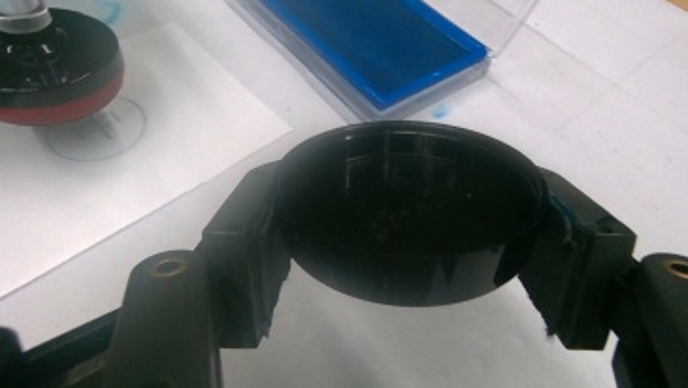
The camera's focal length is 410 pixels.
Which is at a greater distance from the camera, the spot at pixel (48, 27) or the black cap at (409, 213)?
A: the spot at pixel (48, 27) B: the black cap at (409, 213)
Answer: A
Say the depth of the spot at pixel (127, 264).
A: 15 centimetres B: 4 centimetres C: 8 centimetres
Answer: A
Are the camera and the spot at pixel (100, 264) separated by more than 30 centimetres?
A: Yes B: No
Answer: B
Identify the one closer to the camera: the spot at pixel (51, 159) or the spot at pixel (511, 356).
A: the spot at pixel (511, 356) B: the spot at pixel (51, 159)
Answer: A
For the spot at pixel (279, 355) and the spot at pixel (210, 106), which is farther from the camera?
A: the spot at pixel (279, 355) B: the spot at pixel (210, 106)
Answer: B
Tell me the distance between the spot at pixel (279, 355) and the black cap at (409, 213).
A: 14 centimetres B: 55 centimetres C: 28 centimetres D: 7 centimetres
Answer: D
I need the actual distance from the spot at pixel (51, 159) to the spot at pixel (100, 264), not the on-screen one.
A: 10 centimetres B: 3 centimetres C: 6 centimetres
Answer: C
